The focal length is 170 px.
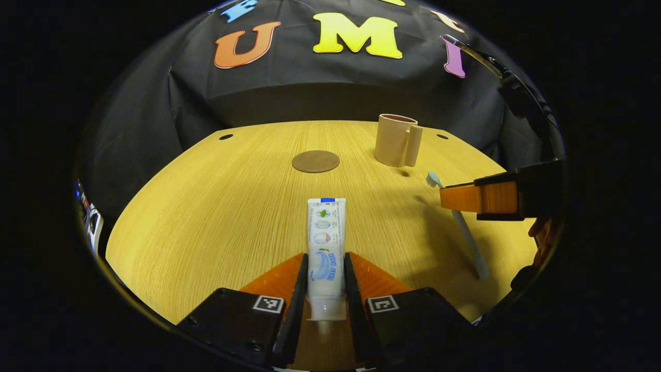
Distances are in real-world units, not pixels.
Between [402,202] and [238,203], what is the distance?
232mm

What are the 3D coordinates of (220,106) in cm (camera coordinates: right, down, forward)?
(-44.8, -39.1, 47.9)

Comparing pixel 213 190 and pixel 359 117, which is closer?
pixel 213 190

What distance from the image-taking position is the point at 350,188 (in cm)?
24.2

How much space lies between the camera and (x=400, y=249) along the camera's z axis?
15.8cm

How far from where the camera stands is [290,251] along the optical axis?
0.157 meters

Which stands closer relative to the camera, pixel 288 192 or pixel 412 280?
pixel 412 280

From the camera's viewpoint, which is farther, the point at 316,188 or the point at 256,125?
the point at 256,125

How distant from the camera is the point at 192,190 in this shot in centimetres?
23.1

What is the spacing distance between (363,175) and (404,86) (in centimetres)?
54.5

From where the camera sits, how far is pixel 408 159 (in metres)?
0.266

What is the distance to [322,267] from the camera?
0.386 ft

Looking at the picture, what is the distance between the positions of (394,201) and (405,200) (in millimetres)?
18

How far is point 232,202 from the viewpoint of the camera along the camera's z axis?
0.213 metres

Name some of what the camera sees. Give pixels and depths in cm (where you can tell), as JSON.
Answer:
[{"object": "tabletop", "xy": [206, 217], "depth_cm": 18.5}, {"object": "toothbrush", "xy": [459, 222]}, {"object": "toothpaste tube", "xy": [325, 243], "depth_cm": 13.3}, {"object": "round coaster", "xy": [315, 160], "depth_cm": 30.5}]

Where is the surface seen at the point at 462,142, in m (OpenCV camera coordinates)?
(0.545, -0.222, 0.489)

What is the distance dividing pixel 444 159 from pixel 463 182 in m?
0.104

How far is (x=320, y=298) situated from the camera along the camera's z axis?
9.8 centimetres
